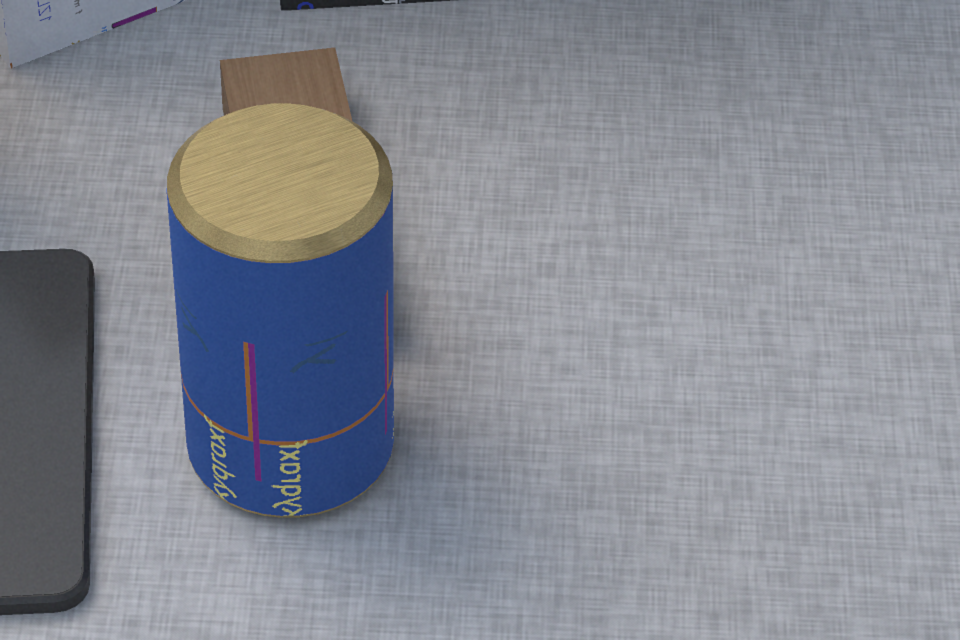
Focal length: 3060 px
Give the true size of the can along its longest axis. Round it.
13 cm
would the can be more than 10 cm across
no
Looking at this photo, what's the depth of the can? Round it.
89 cm
